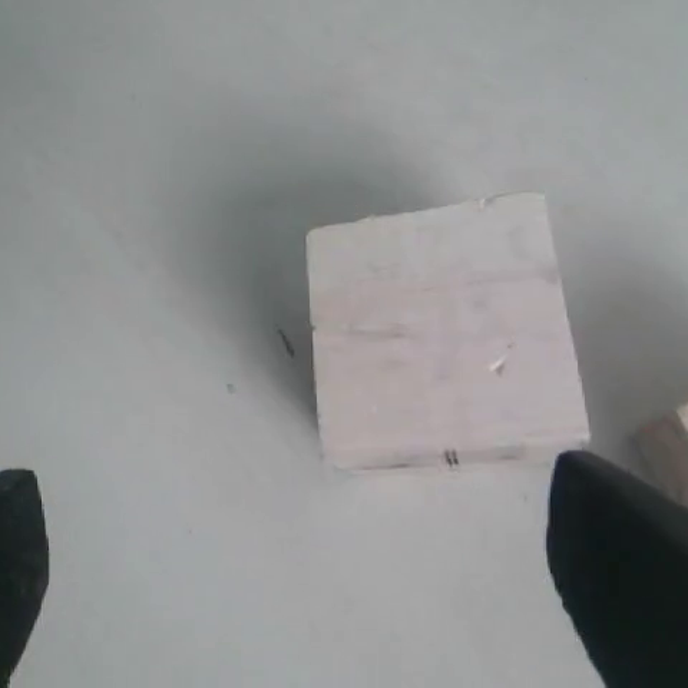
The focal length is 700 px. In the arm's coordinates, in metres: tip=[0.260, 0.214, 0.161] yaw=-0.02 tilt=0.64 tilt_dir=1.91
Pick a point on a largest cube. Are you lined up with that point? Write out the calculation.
Largest cube: at (447, 359)
Spot straight below the gripper: (390, 499)
Error right in the image ≈ 0.025 m
Error up in the image ≈ 0.045 m
Image right, in the arm's axes = (cos(yaw), sin(yaw)) = (cos(-0.02), sin(-0.02)) = (1.000, -0.020)
Image up, in the arm's axes = (-sin(yaw), cos(yaw)) = (0.020, 1.000)
Move = error right · image right + error up · image up = 0.025 · (1.000, -0.020) + 0.045 · (0.020, 1.000) = (0.026, 0.044) m
Goal = tip + move = (0.260, 0.214) + (0.026, 0.044) = (0.286, 0.258) m
Distance to move = √(0.026² + 0.044²) = 0.051 m
Lined up (within 0.02 m)? 0.051 ≥ 0.02, so no
